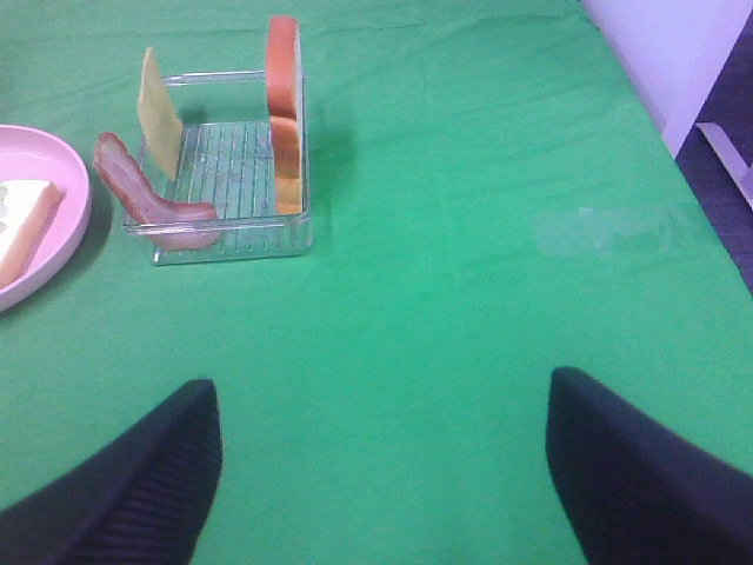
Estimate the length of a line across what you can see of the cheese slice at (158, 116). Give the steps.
Real size: about 8.8 cm
Edge pixels: (142, 67), (176, 168)
Apparent size = sqrt((176 - 142)^2 + (168 - 67)^2) = 107 px
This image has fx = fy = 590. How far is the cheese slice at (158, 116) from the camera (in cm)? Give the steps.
Distance = focal length * real size / apparent size = 590 * 8.8 / 107 = 48.5 cm
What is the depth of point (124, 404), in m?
0.382
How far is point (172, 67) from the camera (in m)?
0.626
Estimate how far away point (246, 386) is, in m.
0.391
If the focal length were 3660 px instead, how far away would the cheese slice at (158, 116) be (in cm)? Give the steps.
Distance = focal length * real size / apparent size = 3660 * 8.8 / 107 = 301.0 cm
